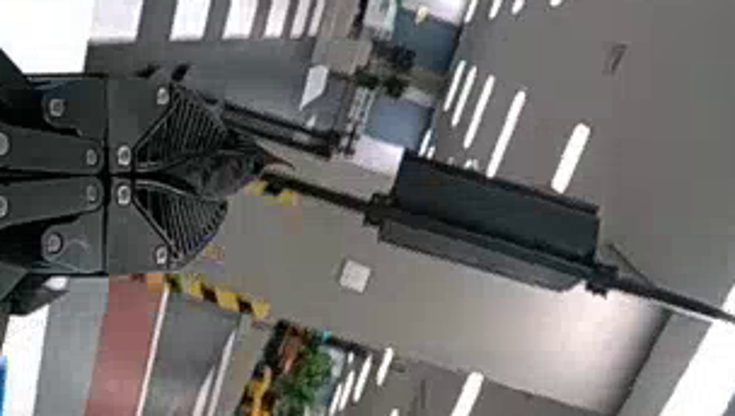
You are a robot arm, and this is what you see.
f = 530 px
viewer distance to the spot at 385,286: 2.46 meters
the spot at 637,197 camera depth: 3.07 meters
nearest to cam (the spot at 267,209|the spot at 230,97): The spot at 267,209
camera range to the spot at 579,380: 2.55 meters
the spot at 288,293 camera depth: 2.49 meters
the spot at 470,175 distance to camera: 1.71 meters
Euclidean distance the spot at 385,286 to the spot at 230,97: 1.67 meters
